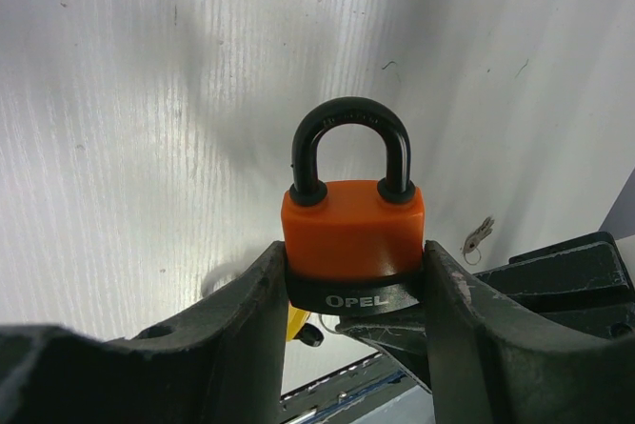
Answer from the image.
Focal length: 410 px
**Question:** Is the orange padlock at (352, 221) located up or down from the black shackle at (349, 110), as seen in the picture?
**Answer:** down

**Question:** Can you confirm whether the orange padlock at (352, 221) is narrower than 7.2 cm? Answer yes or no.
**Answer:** yes

